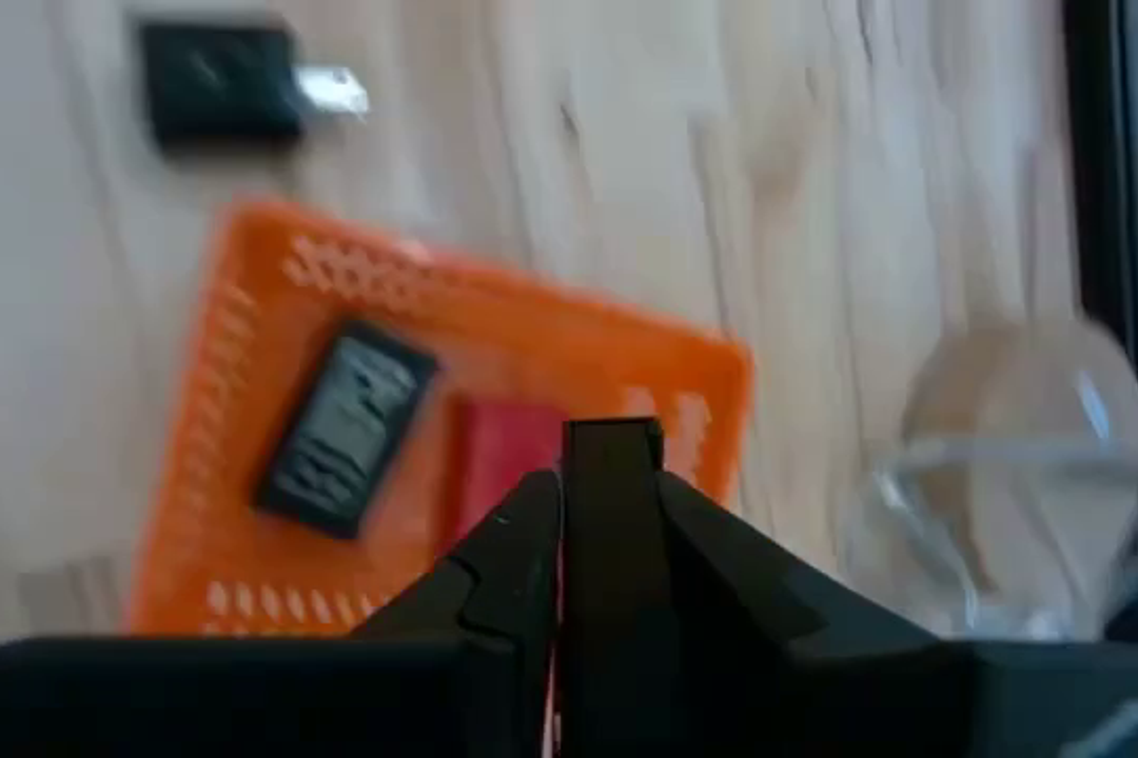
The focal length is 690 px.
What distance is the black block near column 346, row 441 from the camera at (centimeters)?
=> about 20.2 centimeters
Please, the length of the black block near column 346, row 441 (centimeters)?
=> about 5.9 centimeters
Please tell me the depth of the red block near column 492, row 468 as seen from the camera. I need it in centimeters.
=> about 21.6 centimeters
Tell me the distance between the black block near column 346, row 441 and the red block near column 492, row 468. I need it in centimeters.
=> about 4.6 centimeters
